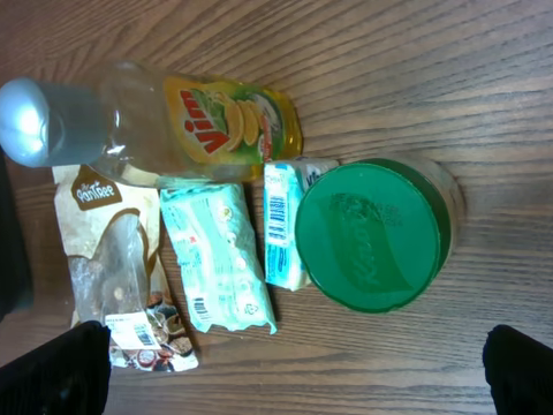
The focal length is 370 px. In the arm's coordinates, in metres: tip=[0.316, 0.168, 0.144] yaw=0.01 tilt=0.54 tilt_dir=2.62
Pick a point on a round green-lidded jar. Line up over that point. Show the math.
Round green-lidded jar: at (373, 235)
Going straight down, the gripper lands at: (383, 264)
Gap right in the picture ≈ -0.005 m
Gap up in the picture ≈ 0.012 m
Picture right, in the arm's axes = (cos(yaw), sin(yaw)) = (cos(0.01), sin(0.01)) = (1.000, 0.010)
Picture up, in the arm's axes = (-sin(yaw), cos(yaw)) = (-0.010, 1.000)
Move = gap right × picture right + gap up × picture up = -0.005 × (1.000, 0.010) + 0.012 × (-0.010, 1.000) = (-0.005, 0.012) m
New position = tip + move = (0.316, 0.168) + (-0.005, 0.012) = (0.311, 0.180) m
Distance to move = √((-0.005)² + 0.012²) = 0.013 m
Lined up before moving (within 0.02 m)? 0.013 < 0.02, so yes
